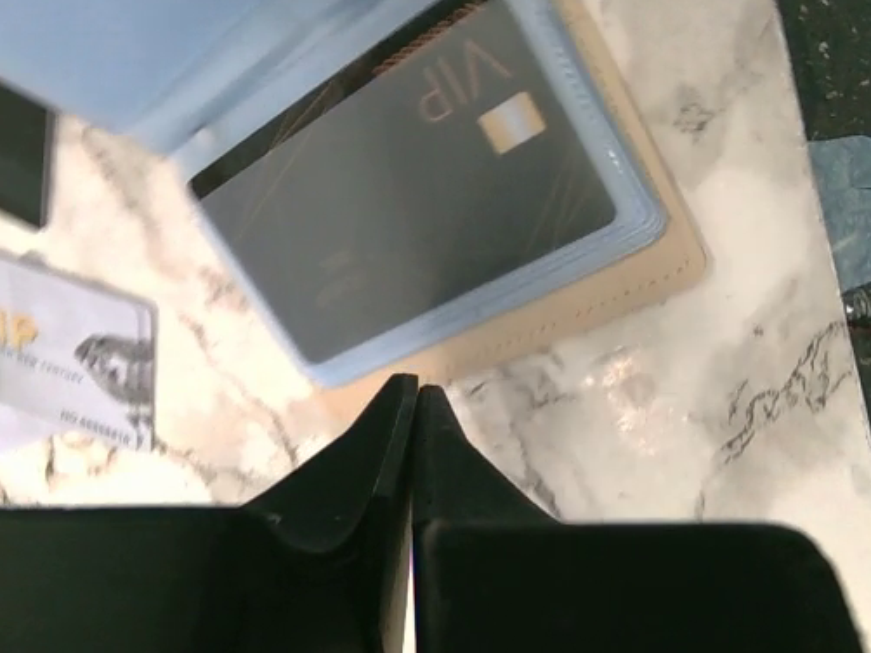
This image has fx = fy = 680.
<question>From the camera's spot, on which side of the pale silver card at <52, 344> should I tell someone to look for the thin dark credit card at <431, 171>, right or left?</question>
<answer>Right</answer>
<question>Which way should I push the thin dark credit card at <431, 171> to get it farther from the pale silver card at <52, 344>: left or right, from the camera's view?</question>
<answer>Right</answer>
<question>Sweeping a ruler's edge bottom-to-top across the picture, which object does it meet first, the pale silver card at <52, 344> or the thin dark credit card at <431, 171>?</question>
<answer>The pale silver card</answer>
